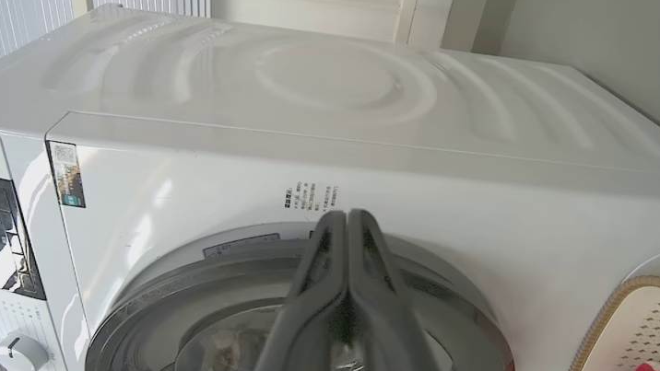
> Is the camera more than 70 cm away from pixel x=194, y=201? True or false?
False.
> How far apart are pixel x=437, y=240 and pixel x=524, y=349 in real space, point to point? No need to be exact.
21 cm.
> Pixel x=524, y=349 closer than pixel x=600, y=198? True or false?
False.
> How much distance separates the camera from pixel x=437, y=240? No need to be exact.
44 cm.
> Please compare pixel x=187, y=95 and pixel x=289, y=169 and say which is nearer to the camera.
Pixel x=289, y=169.
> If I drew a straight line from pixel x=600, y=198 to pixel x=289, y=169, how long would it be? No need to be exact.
29 cm.
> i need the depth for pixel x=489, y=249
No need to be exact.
45 cm.
